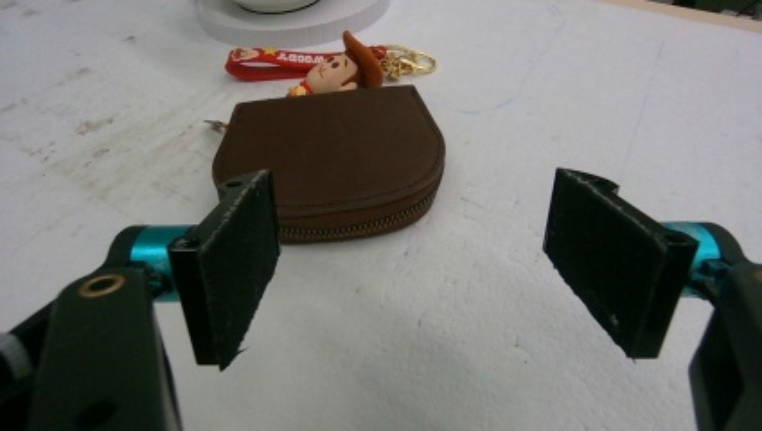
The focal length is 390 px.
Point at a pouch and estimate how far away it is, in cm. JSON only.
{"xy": [347, 146], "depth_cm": 17.7}
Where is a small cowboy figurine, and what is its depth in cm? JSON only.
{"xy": [351, 70], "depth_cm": 23.5}
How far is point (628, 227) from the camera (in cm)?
8.0
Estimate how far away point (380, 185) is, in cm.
16.2
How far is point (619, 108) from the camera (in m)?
0.236
